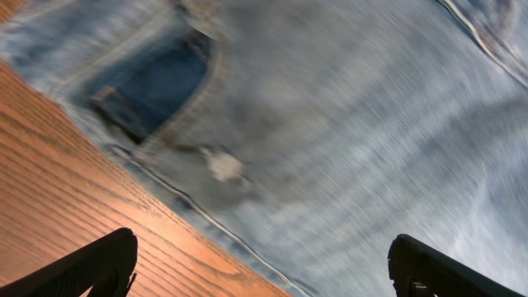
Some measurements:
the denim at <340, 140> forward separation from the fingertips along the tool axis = 9.7 cm
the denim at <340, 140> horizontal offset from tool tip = right: 5.2 cm
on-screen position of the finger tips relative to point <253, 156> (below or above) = below
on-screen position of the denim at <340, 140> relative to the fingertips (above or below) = above
